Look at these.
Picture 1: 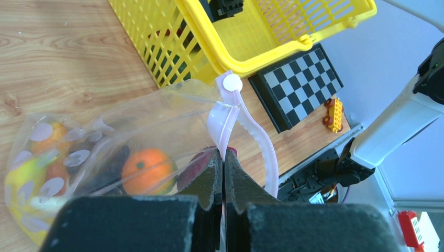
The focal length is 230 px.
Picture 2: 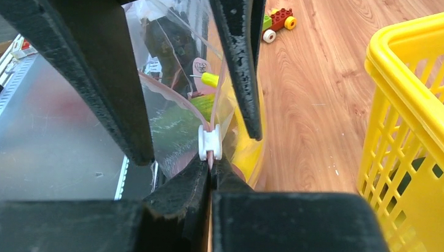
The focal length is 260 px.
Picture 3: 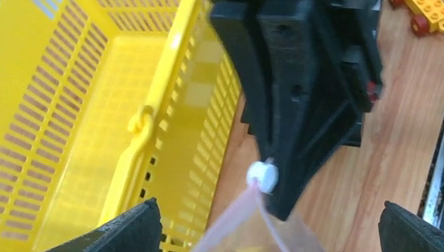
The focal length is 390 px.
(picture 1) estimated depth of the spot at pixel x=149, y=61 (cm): 40.5
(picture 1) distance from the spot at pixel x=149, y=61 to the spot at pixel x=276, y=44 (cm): 37.9
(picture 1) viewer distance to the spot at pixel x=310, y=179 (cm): 56.9
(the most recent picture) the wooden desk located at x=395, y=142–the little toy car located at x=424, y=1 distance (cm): 20.6
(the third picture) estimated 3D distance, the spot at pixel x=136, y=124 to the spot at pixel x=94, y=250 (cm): 21.8
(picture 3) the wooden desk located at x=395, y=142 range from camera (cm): 47.7
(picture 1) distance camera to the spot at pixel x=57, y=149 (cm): 31.4
